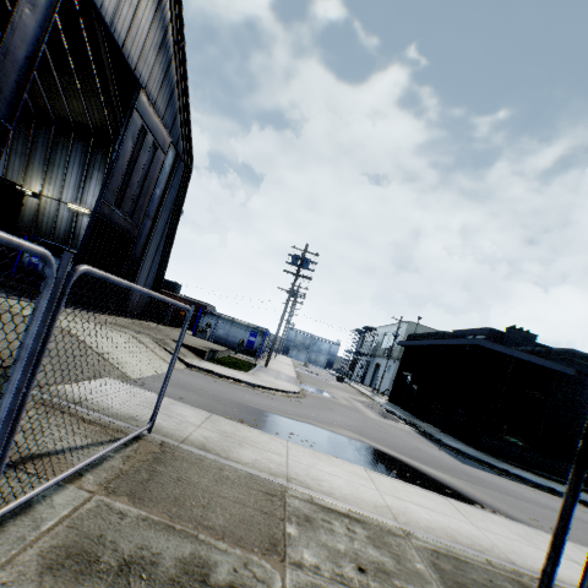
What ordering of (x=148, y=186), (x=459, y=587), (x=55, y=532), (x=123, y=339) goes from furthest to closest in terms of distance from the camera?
(x=148, y=186)
(x=123, y=339)
(x=459, y=587)
(x=55, y=532)

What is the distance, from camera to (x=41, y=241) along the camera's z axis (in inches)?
941

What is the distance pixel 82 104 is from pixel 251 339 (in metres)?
22.5

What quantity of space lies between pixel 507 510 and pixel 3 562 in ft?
38.9

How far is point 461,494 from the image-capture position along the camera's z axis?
10535 mm

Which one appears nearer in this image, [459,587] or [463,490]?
[459,587]

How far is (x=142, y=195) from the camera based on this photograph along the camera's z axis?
20920 mm

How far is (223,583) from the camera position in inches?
123

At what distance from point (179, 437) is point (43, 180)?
27724 mm

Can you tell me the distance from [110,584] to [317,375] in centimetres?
4550

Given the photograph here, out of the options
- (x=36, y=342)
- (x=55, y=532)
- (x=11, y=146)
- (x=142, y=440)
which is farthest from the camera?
(x=11, y=146)

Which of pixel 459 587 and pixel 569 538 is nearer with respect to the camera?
pixel 459 587

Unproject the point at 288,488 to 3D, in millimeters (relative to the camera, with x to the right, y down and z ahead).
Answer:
(-106, 3035, 5897)

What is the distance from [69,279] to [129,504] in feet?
8.27

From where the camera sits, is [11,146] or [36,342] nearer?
[36,342]

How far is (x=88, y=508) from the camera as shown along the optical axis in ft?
11.4

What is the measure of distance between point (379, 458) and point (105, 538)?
31.6 feet

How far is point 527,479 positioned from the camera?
1690cm

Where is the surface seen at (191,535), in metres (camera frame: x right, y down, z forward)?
(-1.02, 2.41, 3.66)

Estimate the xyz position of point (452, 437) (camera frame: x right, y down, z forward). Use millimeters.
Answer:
(9460, 8785, 23837)

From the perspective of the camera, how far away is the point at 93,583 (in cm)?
261

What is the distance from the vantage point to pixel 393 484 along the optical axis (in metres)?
8.31

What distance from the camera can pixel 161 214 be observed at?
80.1 feet
